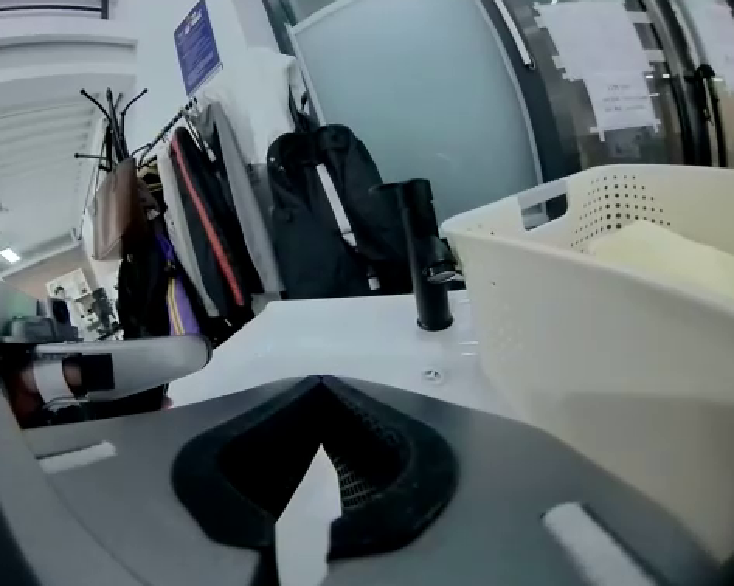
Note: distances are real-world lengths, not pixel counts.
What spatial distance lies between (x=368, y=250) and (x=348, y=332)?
236 millimetres

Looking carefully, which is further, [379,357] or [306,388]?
[379,357]

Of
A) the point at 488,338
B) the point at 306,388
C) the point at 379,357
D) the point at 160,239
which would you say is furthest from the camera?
the point at 160,239

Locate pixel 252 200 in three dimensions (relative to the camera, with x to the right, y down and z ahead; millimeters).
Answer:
(-309, -249, 554)

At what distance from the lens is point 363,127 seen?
92.2cm

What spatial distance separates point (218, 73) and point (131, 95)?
113.9 cm

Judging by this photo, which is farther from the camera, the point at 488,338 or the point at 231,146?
the point at 231,146

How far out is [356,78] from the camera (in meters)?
0.807

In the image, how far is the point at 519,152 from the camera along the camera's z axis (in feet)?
2.616

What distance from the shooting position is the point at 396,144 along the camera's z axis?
928 millimetres

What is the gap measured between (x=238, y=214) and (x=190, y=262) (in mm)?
279

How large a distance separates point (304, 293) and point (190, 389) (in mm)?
307

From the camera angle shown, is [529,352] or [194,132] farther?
[194,132]

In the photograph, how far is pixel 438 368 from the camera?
0.273 m

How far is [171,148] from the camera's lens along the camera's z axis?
515 mm

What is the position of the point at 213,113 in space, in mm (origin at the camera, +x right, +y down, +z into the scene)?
(-463, -554, 498)

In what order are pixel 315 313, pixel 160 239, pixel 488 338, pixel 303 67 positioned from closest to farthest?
pixel 488 338
pixel 315 313
pixel 160 239
pixel 303 67

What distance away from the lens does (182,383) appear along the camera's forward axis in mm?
292

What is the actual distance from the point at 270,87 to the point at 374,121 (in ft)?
1.809

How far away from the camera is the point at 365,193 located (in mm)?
501

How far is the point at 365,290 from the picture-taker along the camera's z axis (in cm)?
55.8

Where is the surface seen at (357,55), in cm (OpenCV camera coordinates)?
(1.0, -106.1, 74.5)

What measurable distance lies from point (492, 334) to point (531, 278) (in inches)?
3.19
